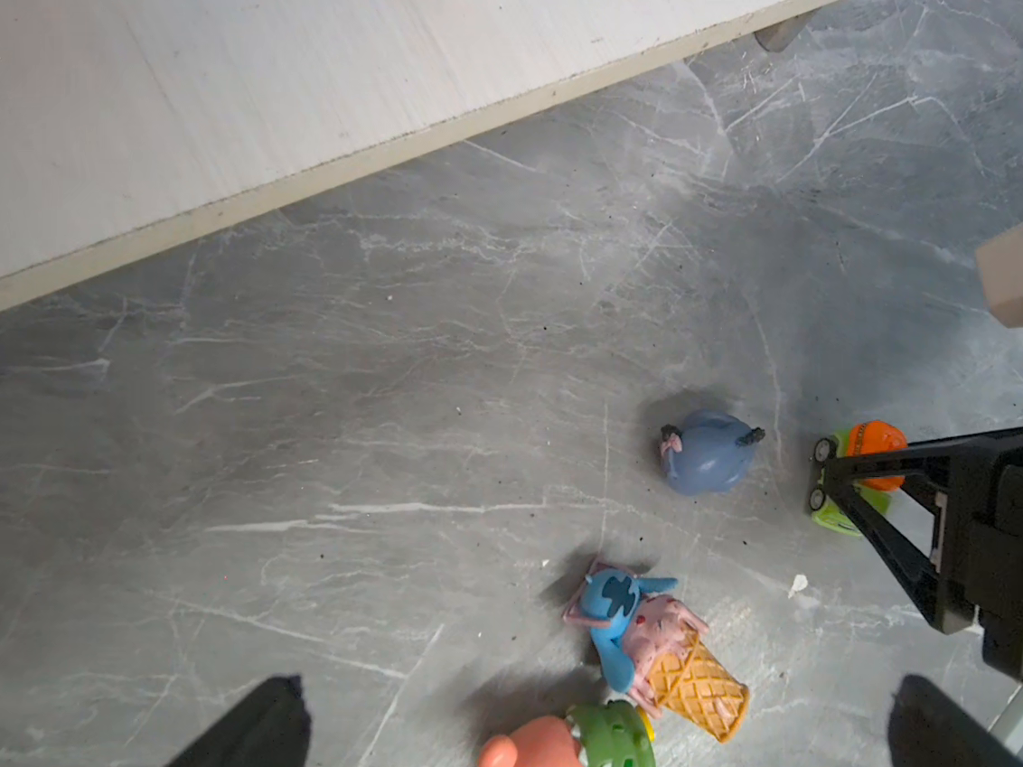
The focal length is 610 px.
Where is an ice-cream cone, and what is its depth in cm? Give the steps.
Location: (695, 686)
Edges: (664, 654), (736, 730)
Size in pixels = √((736 − 664)² + (730 − 654)²) = 105 px
Real size ≈ 3.9 cm
Depth = focal length × real size / size in pixels = 610 × 3.9 / 105 = 22.7 cm
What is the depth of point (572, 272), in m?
0.286
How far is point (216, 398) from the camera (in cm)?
22.6
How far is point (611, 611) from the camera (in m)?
0.235
